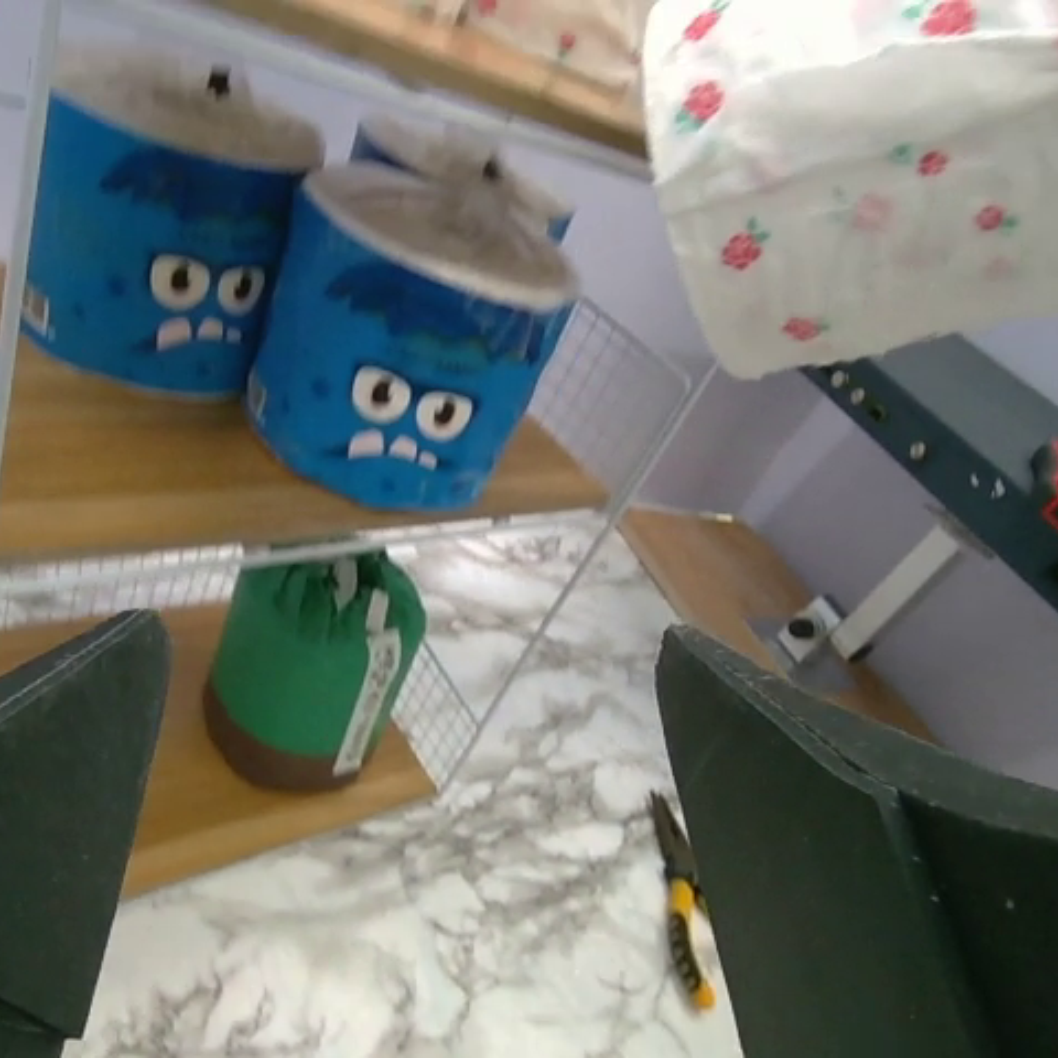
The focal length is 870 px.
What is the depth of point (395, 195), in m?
0.316
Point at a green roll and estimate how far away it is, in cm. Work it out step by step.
Location: (318, 640)
Opposite edges: (222, 639), (397, 691)
Apparent size = √((397 − 222)² + (691 − 639)²) = 183 px
Actual size ≈ 10.3 cm
Depth = focal length × actual size ÷ apparent size = 870 × 10.3 ÷ 183 = 49.0 cm
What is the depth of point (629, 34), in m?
0.343
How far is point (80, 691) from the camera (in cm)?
11.4
